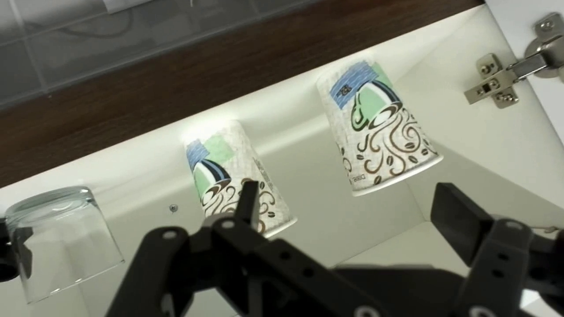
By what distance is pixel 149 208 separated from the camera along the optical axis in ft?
1.752

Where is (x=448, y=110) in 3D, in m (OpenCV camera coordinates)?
(0.205, -0.062, 0.405)

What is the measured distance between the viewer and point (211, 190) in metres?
0.287

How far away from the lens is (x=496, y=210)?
385mm

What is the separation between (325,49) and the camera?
0.902 ft

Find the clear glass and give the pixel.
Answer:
(66, 246)

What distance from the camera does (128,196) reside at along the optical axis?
1.484ft

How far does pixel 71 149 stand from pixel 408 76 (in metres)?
0.416

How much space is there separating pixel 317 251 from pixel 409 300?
1.564 ft

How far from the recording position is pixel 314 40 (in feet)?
0.902

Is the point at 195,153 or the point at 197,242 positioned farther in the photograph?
the point at 195,153

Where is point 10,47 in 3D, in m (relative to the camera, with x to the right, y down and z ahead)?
(-0.478, -0.196, 0.565)

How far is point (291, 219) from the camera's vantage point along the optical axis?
0.968 feet

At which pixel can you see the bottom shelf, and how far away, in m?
(282, 105), 0.339 m

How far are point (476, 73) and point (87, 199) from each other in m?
0.418

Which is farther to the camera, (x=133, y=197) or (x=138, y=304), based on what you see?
(x=133, y=197)

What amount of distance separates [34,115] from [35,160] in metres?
0.034

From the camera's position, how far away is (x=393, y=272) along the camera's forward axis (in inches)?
3.69
